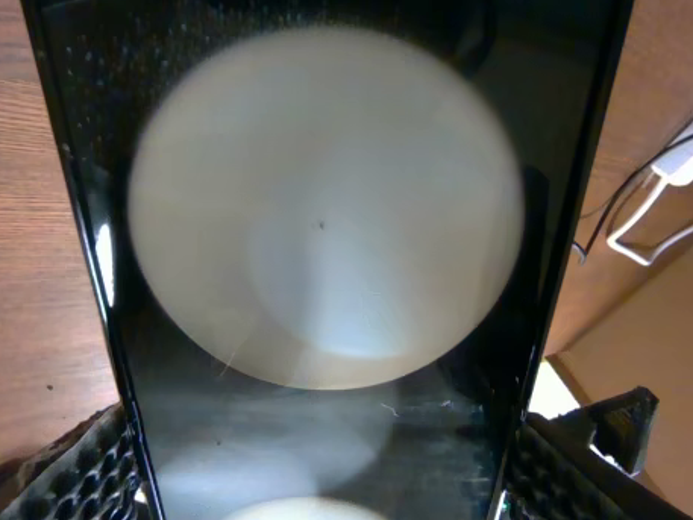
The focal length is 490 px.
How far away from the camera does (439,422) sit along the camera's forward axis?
0.294 feet

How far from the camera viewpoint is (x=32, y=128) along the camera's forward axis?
18.8cm

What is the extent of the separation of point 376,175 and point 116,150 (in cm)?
3.6

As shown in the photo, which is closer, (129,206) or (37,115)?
(129,206)

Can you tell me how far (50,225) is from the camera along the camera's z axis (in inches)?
8.79

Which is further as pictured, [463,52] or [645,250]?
[645,250]

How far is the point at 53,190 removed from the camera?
0.211 metres

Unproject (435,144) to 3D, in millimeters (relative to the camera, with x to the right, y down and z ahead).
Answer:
(12, -15, 66)

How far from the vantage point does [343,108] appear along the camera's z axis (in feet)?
0.208

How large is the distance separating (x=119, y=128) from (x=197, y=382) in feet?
0.143

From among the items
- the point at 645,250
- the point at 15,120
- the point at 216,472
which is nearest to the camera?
the point at 216,472

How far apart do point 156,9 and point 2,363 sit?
11.51 inches

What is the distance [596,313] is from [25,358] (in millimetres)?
856

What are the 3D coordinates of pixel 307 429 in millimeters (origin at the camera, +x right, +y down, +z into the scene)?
(-7, 31, 90)

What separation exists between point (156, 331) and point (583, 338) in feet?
3.316

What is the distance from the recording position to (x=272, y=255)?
0.073m

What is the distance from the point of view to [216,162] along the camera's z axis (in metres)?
0.066

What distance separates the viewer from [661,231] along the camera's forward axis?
681 mm

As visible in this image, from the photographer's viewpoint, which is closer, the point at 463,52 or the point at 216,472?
the point at 463,52

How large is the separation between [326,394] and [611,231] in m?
0.592

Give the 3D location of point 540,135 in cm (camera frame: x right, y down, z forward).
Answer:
(2.6, -1.7, 6.6)

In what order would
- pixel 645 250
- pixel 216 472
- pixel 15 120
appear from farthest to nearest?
pixel 645 250 > pixel 15 120 > pixel 216 472

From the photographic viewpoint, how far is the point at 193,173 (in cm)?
6.7
